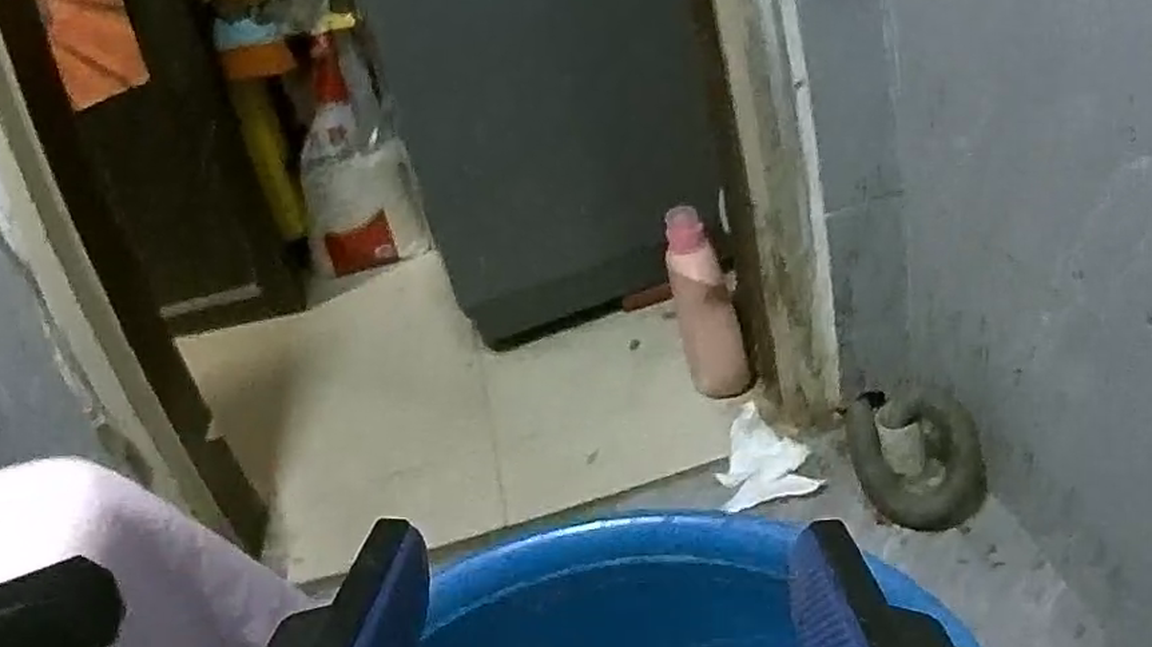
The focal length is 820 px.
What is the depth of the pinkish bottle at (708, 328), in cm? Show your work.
Real span ≈ 24.2 cm
Edge pixels: (678, 207), (726, 397)
Span in pixels = sqrt((726 - 678)^2 + (397 - 207)^2) = 196 px
Distance from the camera = focal length * real span / span in pixels = 820 * 24.2 / 196 = 101.2 cm
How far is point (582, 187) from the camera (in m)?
1.13
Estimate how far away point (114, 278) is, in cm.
75.8
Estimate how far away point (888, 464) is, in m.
0.80
